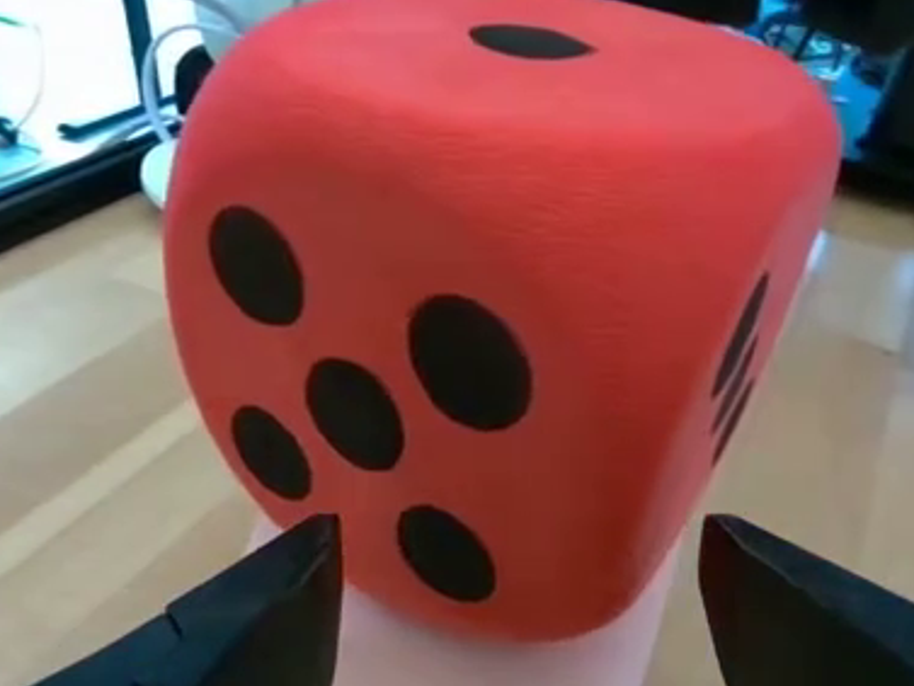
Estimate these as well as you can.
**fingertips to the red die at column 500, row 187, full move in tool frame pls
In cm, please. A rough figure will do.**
left by 0 cm / up by 5 cm / back by 1 cm

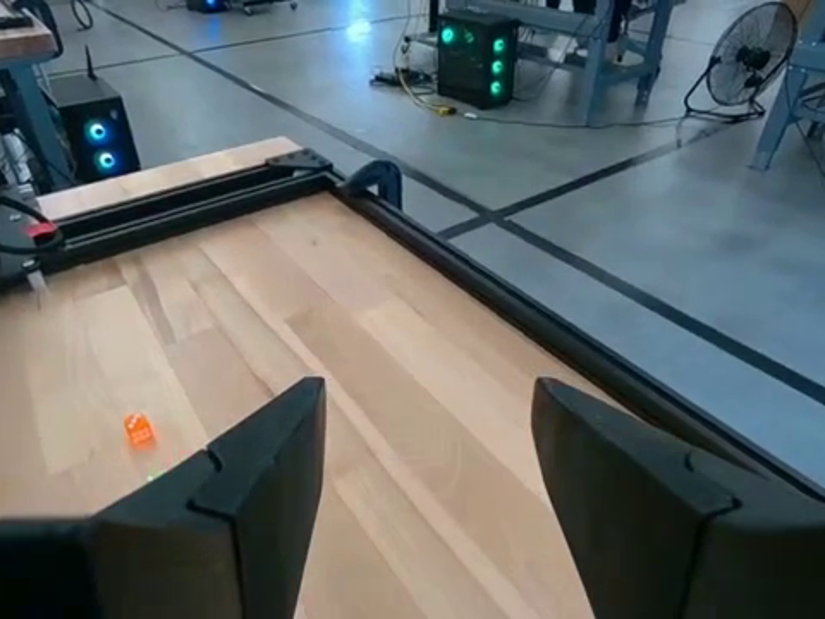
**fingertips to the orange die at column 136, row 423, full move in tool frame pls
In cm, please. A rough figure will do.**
left by 17 cm / down by 14 cm / forward by 22 cm

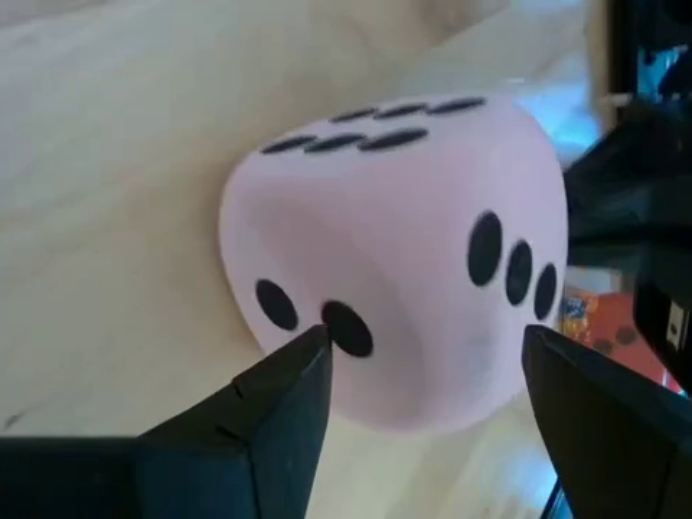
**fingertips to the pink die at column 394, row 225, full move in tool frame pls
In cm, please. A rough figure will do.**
left by 1 cm / up by 3 cm / back by 0 cm

